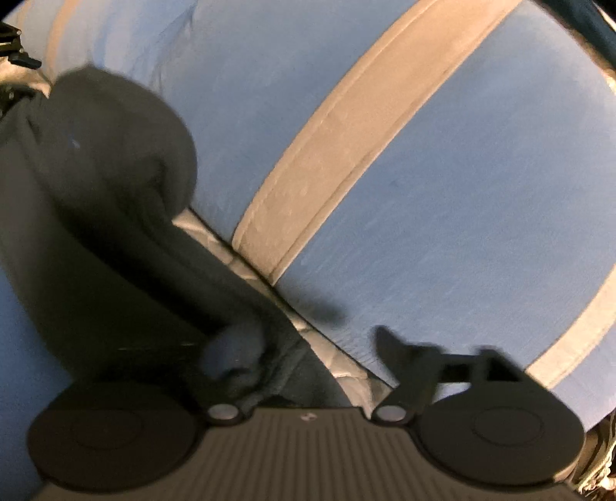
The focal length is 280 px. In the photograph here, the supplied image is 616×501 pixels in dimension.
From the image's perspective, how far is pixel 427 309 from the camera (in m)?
0.19

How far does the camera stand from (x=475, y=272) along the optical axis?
0.574 ft

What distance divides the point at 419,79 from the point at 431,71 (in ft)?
0.04

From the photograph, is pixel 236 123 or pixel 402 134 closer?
pixel 402 134

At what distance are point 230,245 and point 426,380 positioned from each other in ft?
0.65

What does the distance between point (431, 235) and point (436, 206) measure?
0.02m

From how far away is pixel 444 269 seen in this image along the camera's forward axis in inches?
7.15

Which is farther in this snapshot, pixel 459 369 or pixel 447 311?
pixel 447 311

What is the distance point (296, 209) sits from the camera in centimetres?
20.2

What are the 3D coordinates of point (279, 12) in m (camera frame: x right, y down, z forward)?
(-0.021, -0.192, 0.161)

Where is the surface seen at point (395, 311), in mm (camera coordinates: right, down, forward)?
(67, 40, 202)

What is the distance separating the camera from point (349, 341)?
0.22 m

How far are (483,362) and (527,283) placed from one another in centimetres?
14.0

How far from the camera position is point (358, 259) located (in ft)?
0.65

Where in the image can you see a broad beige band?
(346,135)

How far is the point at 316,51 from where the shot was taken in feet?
0.54

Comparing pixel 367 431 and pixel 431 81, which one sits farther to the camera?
pixel 431 81

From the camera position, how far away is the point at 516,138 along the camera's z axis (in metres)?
0.14
